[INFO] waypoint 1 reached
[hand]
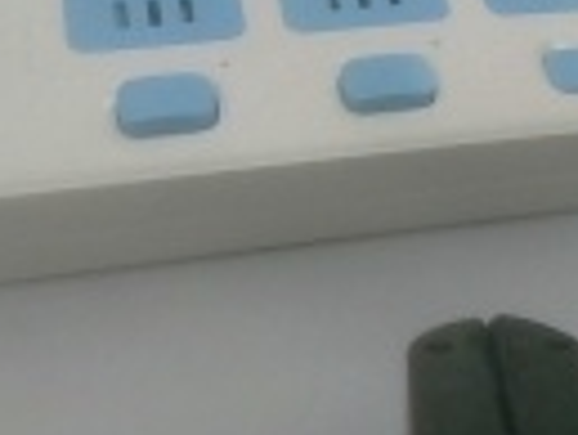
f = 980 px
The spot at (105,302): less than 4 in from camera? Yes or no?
No.
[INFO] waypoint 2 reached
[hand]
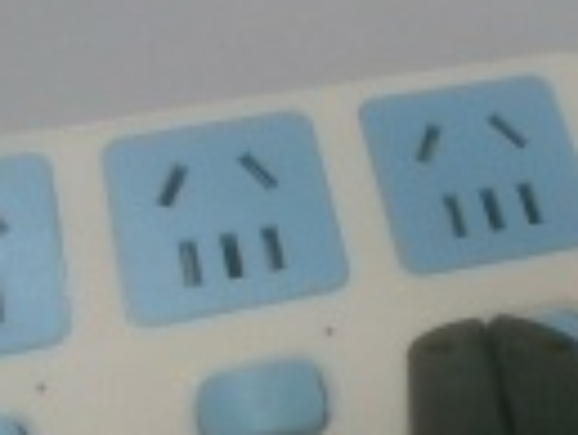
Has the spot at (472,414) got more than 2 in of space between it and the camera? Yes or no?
Yes.
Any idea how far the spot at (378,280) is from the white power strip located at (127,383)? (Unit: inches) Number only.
1.6
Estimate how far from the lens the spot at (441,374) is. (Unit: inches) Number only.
3.9
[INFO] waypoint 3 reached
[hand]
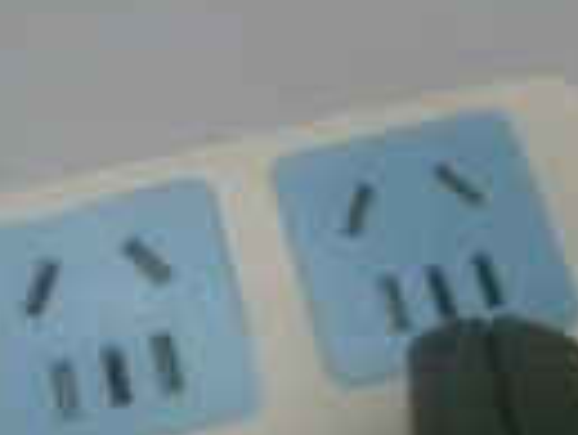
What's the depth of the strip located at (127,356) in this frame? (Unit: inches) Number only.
4.9
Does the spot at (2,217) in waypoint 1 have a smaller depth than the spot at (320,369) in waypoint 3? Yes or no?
No.
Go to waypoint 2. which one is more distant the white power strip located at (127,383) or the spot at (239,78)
spot at (239,78)
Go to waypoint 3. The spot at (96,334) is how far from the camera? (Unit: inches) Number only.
4.9
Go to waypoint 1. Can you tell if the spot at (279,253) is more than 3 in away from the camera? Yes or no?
Yes.
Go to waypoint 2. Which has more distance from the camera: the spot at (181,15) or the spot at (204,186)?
spot at (181,15)
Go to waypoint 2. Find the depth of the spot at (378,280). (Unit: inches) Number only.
5.9
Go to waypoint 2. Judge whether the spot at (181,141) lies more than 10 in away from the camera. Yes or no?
No.
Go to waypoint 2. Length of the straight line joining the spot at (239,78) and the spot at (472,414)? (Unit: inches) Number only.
5.2
